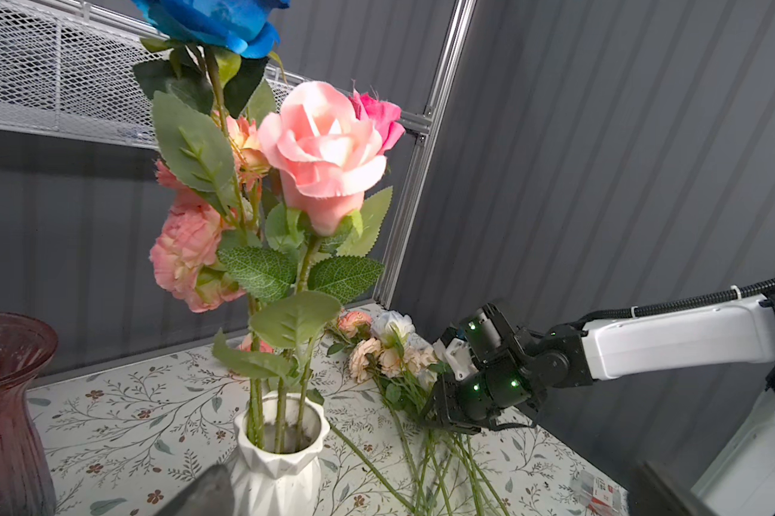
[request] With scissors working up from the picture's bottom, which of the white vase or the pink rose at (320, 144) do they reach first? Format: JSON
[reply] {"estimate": "the white vase"}
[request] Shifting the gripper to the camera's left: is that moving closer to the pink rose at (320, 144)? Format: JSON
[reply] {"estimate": "yes"}
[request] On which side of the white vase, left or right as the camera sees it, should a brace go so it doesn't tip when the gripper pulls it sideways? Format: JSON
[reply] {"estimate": "right"}
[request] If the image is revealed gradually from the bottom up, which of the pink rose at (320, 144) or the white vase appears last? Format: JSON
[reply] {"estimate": "the pink rose"}
